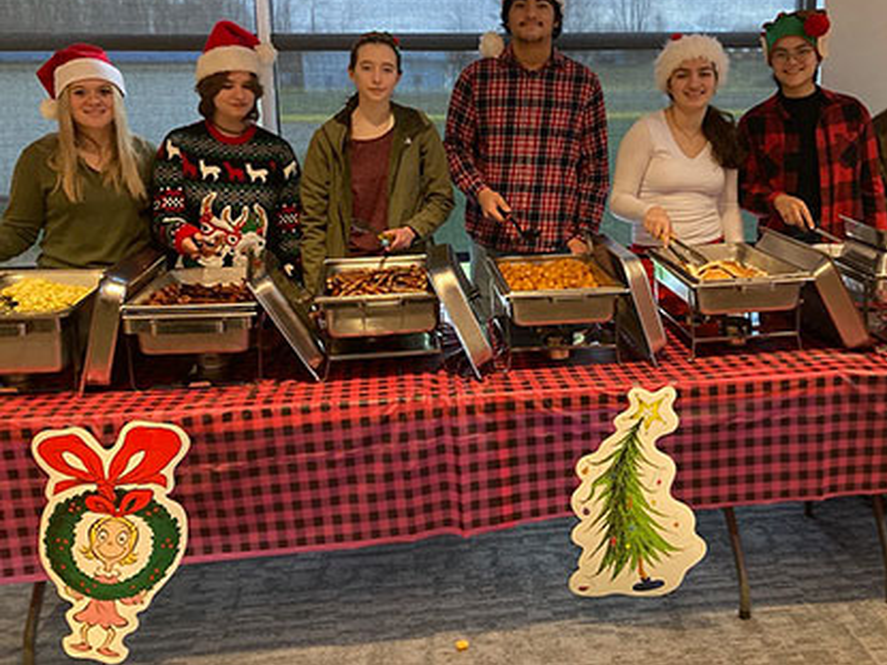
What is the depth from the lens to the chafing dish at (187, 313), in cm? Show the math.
Edges: (121, 312), (260, 312)
Physical size parallel to the image plane ≈ 29.8 cm
Size in the image = 260 − 121 = 139 px
Focal length ≈ 860 px
Depth = focal length × physical size ÷ size in the image = 860 × 29.8 ÷ 139 = 184.4 cm
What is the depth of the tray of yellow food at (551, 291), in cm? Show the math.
Edges: (495, 293), (628, 290)
Physical size parallel to the image plane ≈ 30.0 cm
Size in the image = √((628 − 495)² + (293 − 290)²) = 133 px
Depth = focal length × physical size ÷ size in the image = 860 × 30.0 ÷ 133 = 194.0 cm
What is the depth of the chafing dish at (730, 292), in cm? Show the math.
Edges: (653, 278), (811, 278)
Physical size parallel to the image plane ≈ 37.9 cm
Size in the image = 811 − 653 = 158 px
Depth = focal length × physical size ÷ size in the image = 860 × 37.9 ÷ 158 = 206.3 cm
